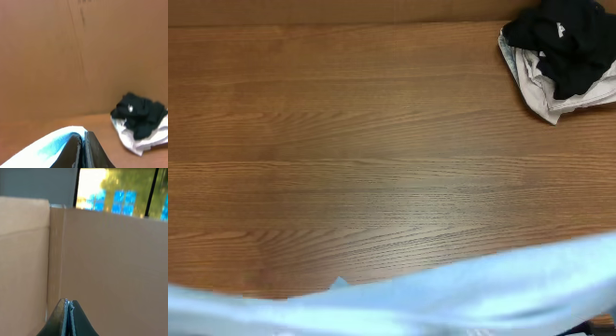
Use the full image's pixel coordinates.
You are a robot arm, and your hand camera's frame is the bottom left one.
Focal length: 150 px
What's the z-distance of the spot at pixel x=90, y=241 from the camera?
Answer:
75.7 centimeters.
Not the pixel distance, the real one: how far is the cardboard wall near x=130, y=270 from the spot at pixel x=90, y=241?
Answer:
23.2 centimeters.
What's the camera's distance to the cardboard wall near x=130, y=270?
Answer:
72.1 centimeters.
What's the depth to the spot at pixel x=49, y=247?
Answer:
86.2 centimeters.
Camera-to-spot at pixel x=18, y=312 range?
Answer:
76.6 centimeters.
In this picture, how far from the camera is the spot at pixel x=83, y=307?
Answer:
87.4 centimeters.
